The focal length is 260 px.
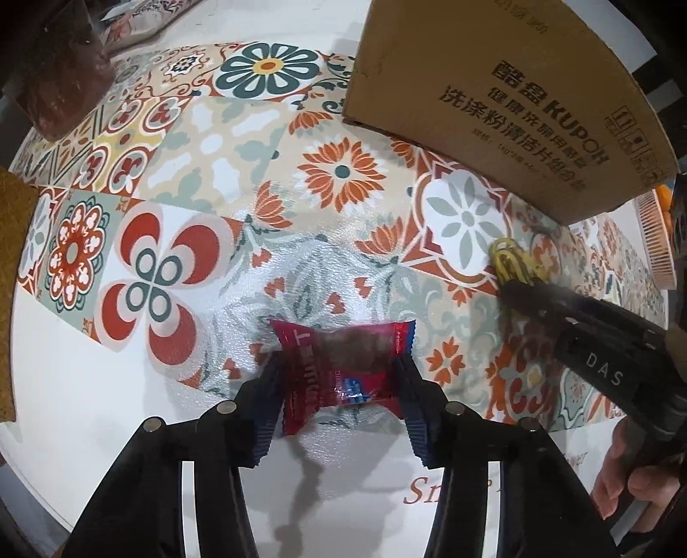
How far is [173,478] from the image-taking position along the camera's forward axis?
5.2 centimetres

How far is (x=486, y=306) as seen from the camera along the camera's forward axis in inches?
6.23

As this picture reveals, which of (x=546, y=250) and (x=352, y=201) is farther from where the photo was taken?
(x=546, y=250)

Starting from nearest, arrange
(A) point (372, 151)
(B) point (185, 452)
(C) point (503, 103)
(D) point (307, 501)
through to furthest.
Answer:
(B) point (185, 452) → (C) point (503, 103) → (D) point (307, 501) → (A) point (372, 151)

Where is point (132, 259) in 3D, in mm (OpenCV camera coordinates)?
(-129, -20, 126)

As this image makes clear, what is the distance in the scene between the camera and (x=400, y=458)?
137 mm

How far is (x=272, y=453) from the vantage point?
127 mm

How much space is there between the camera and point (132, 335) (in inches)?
4.77

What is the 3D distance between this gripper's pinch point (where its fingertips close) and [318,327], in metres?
0.022

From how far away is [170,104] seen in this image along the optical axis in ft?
0.462

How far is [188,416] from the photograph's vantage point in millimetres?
121

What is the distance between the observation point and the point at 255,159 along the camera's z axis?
14.6cm

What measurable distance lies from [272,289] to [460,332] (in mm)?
115

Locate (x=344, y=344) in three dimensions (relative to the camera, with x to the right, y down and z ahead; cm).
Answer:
(0.2, 2.5, 12.4)

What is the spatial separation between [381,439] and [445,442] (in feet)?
0.264

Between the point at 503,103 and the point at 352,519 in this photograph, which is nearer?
the point at 503,103

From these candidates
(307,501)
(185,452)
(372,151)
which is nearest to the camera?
(185,452)

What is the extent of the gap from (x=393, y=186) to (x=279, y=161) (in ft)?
0.242

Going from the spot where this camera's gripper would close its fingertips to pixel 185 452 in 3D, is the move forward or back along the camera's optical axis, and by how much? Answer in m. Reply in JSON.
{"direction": "back", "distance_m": 0.070}

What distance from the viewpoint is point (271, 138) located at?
0.149 metres

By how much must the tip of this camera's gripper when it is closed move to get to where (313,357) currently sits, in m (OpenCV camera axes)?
(-0.012, -0.005, -0.012)

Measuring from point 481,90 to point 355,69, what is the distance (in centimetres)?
7.1

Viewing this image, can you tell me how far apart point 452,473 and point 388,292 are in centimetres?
10.7

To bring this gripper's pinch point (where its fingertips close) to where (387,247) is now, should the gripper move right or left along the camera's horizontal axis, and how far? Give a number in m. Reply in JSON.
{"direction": "right", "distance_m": 0.028}

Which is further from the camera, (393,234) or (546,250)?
(546,250)

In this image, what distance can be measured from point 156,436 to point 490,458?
0.105 metres

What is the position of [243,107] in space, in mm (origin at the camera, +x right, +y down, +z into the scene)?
(-71, -135, 149)
